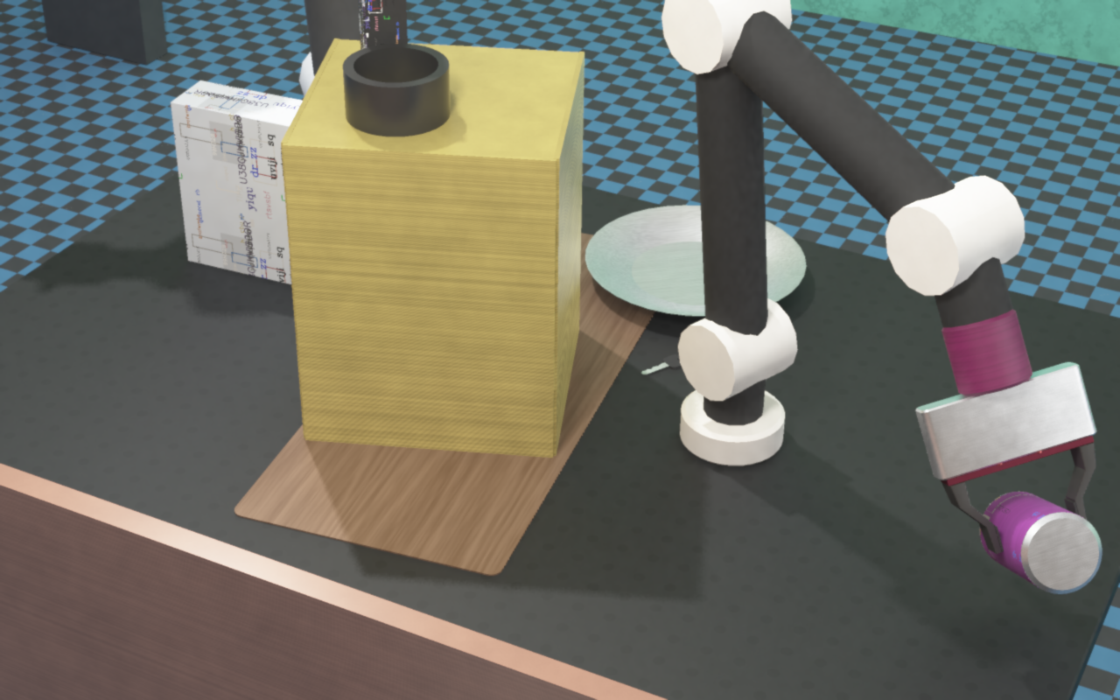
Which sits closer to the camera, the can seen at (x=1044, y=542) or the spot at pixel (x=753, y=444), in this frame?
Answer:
the can seen at (x=1044, y=542)
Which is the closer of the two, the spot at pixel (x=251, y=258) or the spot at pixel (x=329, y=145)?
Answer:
the spot at pixel (x=329, y=145)
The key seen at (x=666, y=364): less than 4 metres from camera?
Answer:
yes
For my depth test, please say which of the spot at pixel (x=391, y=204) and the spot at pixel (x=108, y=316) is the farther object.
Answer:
the spot at pixel (x=108, y=316)
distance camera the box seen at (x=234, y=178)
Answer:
2.03 metres
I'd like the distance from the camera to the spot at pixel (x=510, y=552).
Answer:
1.68 metres
